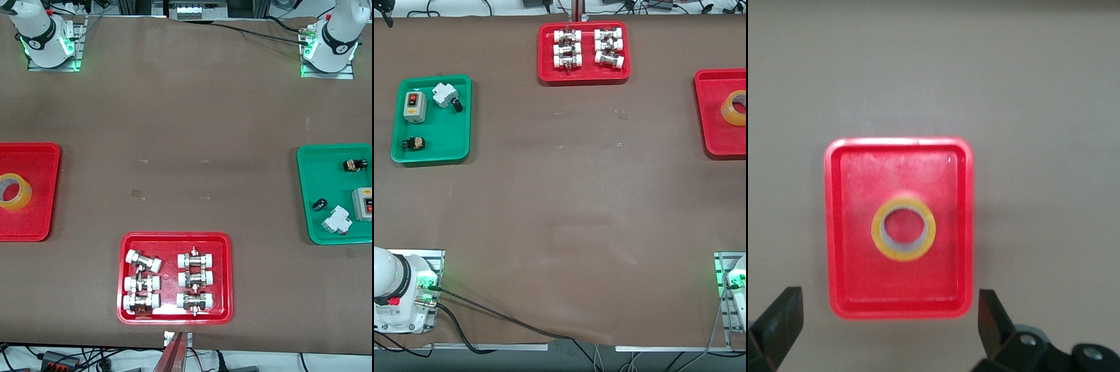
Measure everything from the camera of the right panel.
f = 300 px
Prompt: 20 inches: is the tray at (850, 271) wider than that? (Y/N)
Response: N.

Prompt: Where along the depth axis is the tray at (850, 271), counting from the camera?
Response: 22.6 inches.

